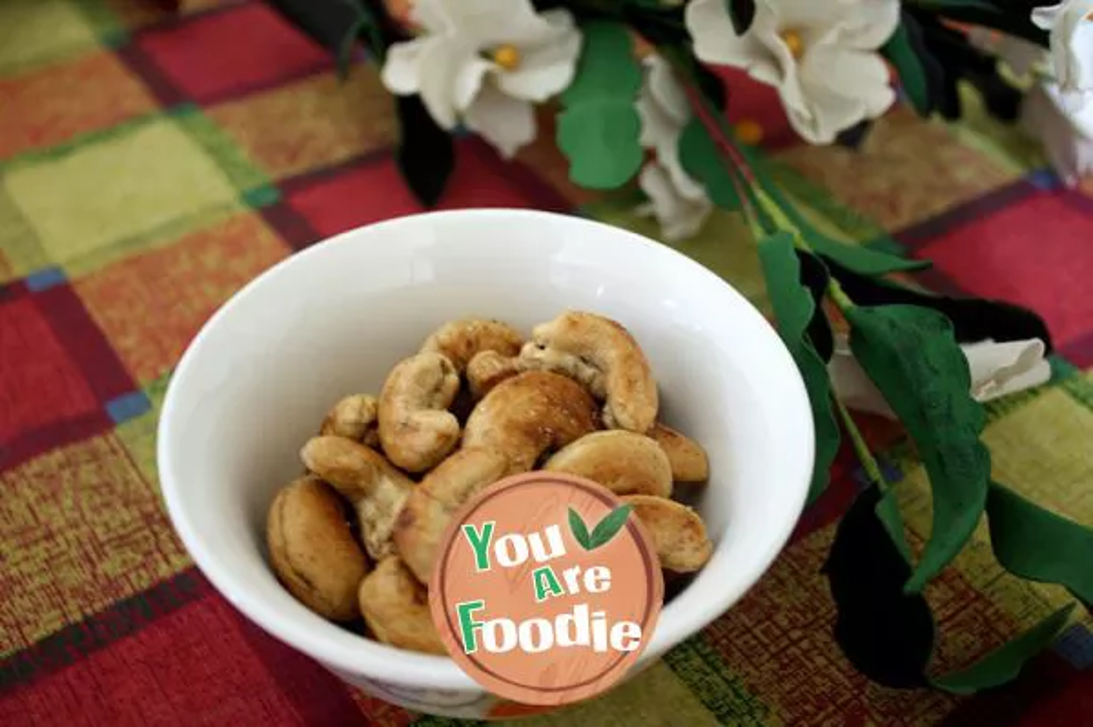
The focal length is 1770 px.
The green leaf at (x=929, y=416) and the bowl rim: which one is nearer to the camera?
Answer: the bowl rim
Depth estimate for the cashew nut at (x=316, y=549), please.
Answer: 31.2 centimetres
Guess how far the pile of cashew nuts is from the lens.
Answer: 31.2 centimetres
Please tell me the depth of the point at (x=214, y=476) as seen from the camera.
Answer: 31.9 centimetres
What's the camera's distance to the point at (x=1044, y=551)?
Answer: 33.2 centimetres
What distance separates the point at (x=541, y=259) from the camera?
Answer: 35.8 centimetres
